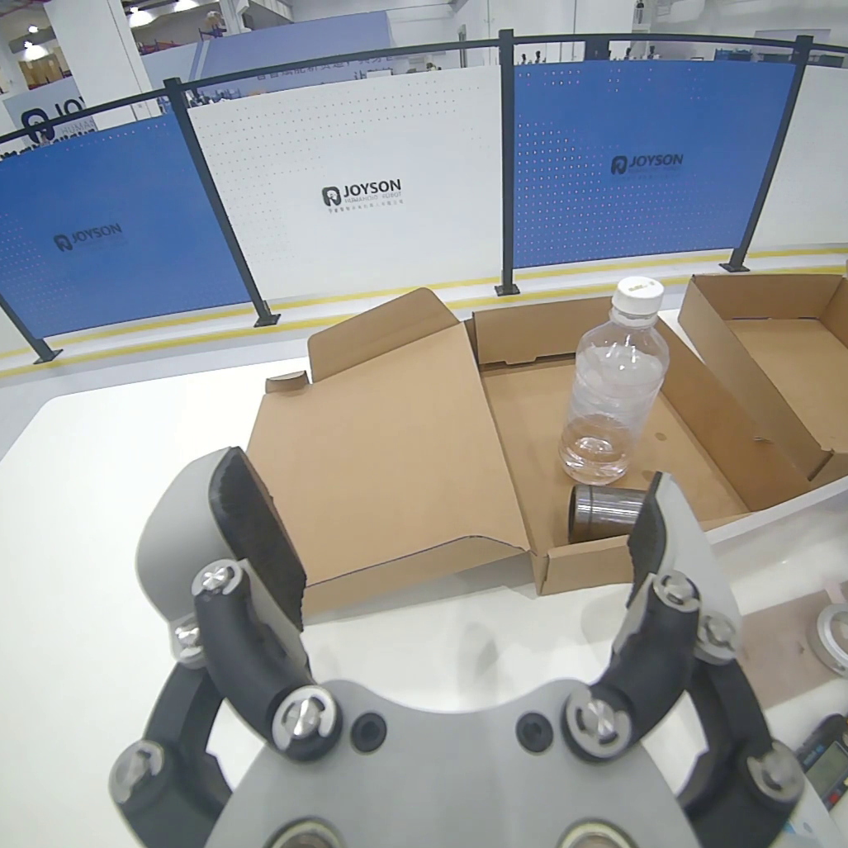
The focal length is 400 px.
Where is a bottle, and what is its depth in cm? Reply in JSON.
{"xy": [609, 399], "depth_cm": 29.5}
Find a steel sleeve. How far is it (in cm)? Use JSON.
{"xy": [605, 512], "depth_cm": 29.6}
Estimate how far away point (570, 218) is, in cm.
209.4
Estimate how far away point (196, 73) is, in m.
1.747
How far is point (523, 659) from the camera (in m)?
0.279
